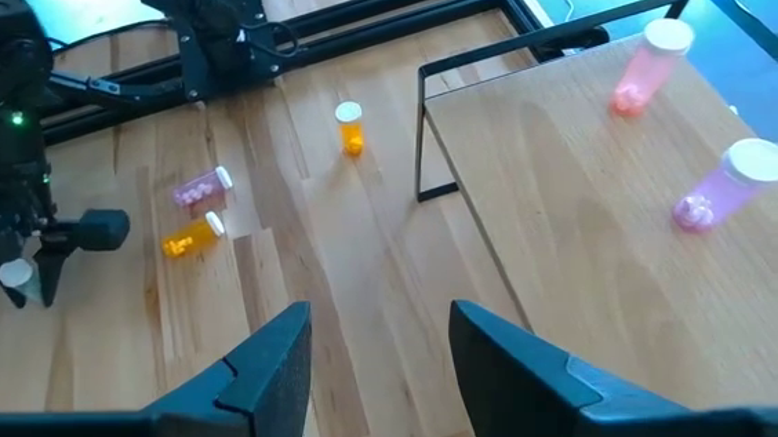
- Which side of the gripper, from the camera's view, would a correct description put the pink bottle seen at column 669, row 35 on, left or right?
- Right
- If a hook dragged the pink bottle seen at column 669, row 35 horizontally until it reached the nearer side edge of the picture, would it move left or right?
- Right
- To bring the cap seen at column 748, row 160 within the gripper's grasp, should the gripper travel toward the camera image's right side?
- Yes
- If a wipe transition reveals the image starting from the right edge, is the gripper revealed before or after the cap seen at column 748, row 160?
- After
